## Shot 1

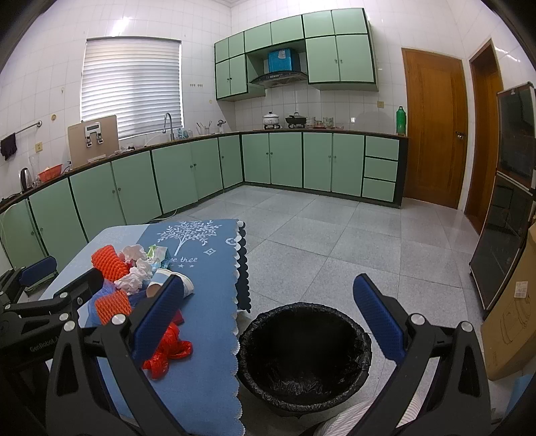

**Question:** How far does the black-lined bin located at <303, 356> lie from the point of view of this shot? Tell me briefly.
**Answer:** Close to 0.57 meters.

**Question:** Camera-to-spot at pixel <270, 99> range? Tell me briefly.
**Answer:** Maybe 2.69 meters.

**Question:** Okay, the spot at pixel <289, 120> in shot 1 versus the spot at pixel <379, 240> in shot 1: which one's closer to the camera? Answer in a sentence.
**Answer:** The spot at pixel <379, 240> in shot 1 is nearer the lens.

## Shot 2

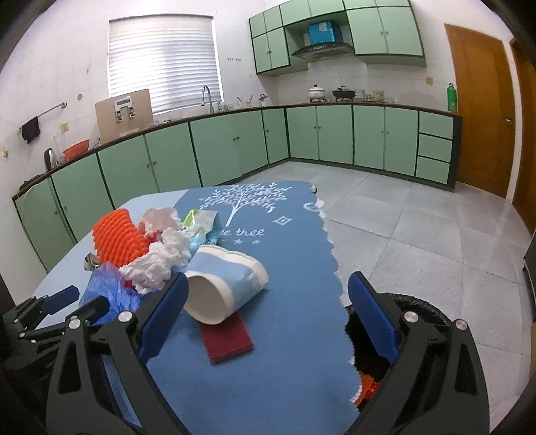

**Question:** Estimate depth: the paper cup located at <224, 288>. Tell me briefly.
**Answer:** About 0.15 meters from the camera.

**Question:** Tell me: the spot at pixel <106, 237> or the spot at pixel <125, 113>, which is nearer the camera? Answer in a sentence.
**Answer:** The spot at pixel <106, 237> is closest.

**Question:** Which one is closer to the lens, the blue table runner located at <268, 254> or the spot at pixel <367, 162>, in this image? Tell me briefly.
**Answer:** Going with the blue table runner located at <268, 254>.

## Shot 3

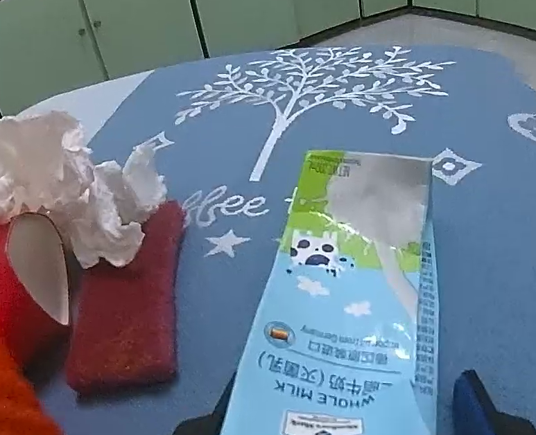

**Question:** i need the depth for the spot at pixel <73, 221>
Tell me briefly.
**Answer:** About 0.15 meters.

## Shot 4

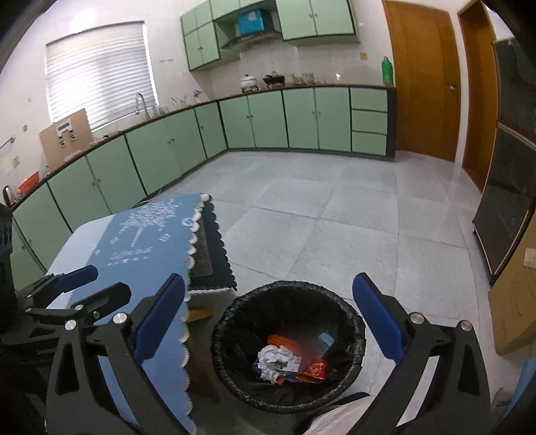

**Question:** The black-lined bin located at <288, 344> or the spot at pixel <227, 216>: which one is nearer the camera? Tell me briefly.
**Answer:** The black-lined bin located at <288, 344>, I think.

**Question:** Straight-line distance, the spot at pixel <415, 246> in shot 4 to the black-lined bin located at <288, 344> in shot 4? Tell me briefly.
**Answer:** About 0.82 meters, straight-line.

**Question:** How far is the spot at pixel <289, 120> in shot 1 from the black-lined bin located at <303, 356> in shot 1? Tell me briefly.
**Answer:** Just about 2.45 meters.

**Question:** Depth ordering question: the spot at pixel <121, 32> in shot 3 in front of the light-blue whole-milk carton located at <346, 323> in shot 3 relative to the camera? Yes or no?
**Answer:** No

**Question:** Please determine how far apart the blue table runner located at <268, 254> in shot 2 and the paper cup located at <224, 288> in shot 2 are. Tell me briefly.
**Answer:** Straight line: 0.12 meters.

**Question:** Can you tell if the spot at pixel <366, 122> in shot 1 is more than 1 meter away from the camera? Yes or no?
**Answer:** Yes

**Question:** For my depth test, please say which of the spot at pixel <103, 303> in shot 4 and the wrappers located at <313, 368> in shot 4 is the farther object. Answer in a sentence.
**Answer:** My answer is the wrappers located at <313, 368> in shot 4.

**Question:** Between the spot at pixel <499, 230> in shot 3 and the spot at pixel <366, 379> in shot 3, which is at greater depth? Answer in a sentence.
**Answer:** My answer is the spot at pixel <499, 230> in shot 3.

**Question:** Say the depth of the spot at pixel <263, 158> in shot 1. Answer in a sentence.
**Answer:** I'd estimate 2.58 meters.

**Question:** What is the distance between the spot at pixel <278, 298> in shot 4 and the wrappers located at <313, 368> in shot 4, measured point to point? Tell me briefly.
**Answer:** Estimated: 0.25 meters.

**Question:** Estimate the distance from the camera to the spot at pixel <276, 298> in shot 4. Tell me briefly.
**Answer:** Roughly 0.51 meters.

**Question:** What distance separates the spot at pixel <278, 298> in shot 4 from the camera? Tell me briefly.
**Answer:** Looks like 0.51 meters.

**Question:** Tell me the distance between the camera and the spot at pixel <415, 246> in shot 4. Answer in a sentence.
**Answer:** The spot at pixel <415, 246> in shot 4 sits about 0.87 meters away.

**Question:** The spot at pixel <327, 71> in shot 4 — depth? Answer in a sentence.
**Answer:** Its depth is about 1.90 meters.

